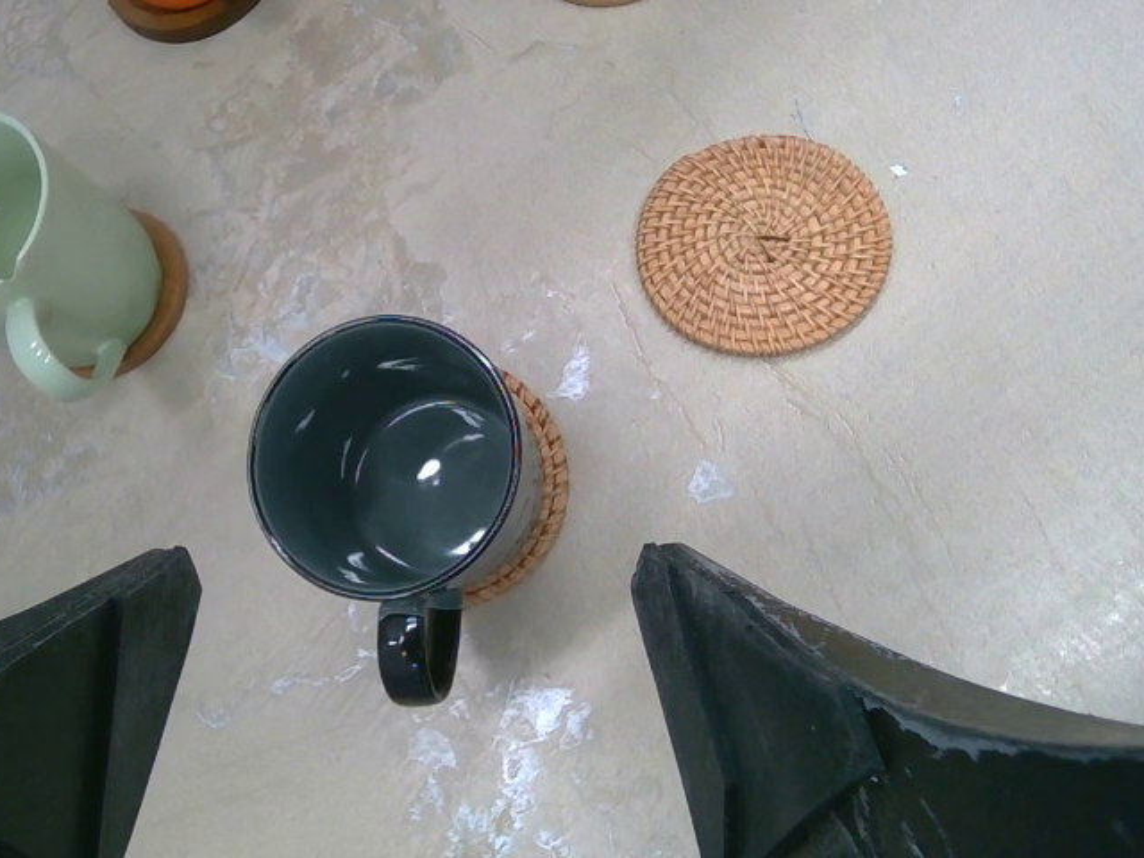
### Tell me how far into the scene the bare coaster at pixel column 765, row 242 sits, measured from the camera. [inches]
approximately 12.3 in

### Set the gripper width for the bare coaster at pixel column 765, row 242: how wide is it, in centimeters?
approximately 9.9 cm

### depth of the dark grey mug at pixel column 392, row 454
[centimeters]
approximately 32.2 cm

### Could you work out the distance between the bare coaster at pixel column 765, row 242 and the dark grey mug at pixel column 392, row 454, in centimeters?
approximately 17.7 cm

